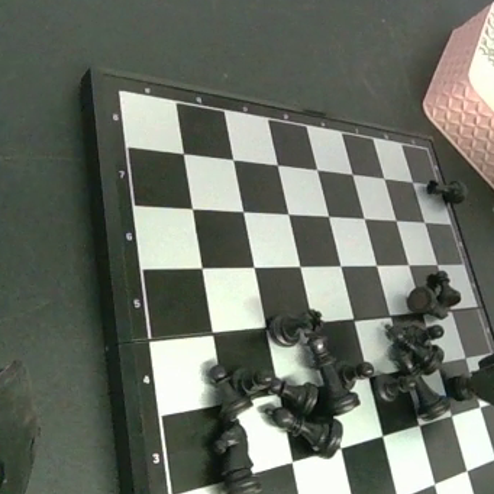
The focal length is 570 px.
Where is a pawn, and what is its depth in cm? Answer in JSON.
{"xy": [233, 403], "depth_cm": 24.8}
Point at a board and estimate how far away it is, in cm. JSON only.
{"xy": [244, 212], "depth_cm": 30.9}
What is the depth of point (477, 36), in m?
0.52
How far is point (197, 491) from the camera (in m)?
0.23
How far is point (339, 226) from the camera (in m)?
0.35
